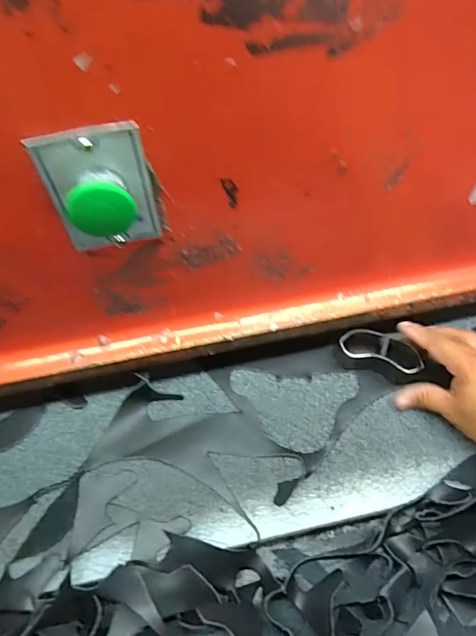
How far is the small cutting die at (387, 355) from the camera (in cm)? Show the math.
Edge pixels: (338, 339), (425, 369)
Real size ≈ 9.4 cm
Size in pixels = √((425 - 338)² + (369 - 339)²) = 92 px
Focal length ≈ 460 px
Depth = focal length · real size / size in pixels = 460 · 9.4 / 92 = 47.0 cm
